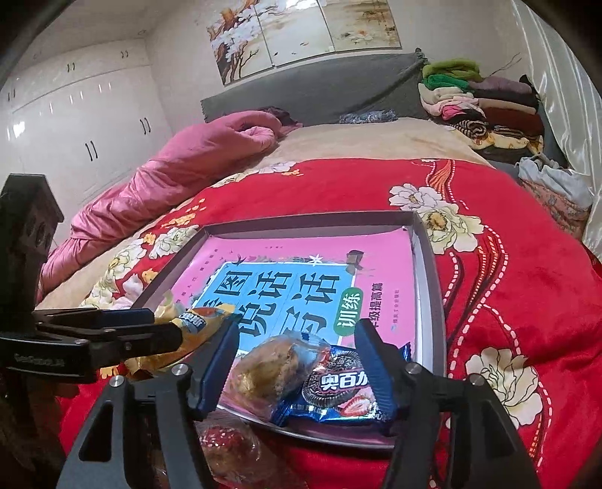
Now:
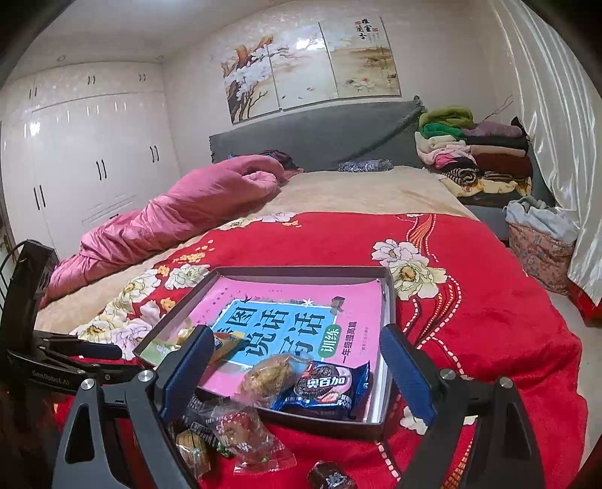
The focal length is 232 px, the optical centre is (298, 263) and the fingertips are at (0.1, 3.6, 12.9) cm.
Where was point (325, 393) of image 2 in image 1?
[349, 399]
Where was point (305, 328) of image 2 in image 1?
[315, 295]
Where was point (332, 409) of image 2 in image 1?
[361, 424]
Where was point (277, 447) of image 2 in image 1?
[283, 474]
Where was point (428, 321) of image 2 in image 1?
[476, 282]
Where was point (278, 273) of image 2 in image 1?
[277, 225]
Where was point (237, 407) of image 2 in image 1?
[223, 420]
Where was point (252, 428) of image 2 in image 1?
[245, 452]
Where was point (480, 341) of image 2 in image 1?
[536, 311]
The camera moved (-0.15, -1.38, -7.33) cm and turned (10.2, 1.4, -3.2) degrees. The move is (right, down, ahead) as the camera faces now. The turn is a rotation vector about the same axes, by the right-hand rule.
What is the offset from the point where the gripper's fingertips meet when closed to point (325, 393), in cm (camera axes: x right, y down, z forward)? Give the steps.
Match in image 1: (349, 399)
Lens distortion: large, but it has little effect on this depth
Corrected for the turn = (349, 399) rotated by (-10.2, -1.4, 3.2) degrees = (340, 464)
Shift in y = 464 - 393 = 71 px
Pixels from centre = 464 - 263 = 201 px
Depth = (focal length * move down - pixels from centre * move ahead) / shift = (232 * (-1.38) - 201 * (-7.33)) / 71 = (-320.16 - (-1473.33)) / 71 = 1153.17 / 71 = 16.2 cm
Right of the camera ~ 2.1 cm
Down from the camera ~ 10.3 cm
Offset = (right, down, depth) - fingertips = (2.1, 10.3, 16.2) - (0.1, 3.6, 12.9) = (2.0, 6.7, 3.3) cm
Between the fingers? no
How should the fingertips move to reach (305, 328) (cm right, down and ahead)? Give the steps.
Match in image 1: (315, 295)
Lens distortion: too large to triangulate
Estimated depth ~ 27.6 cm
Right of the camera ~ 0.9 cm
Down from the camera ~ 8.0 cm
Offset = (right, down, depth) - fingertips = (0.9, 8.0, 27.6) - (0.1, 3.6, 12.9) = (0.8, 4.4, 14.7) cm
Between the fingers? no
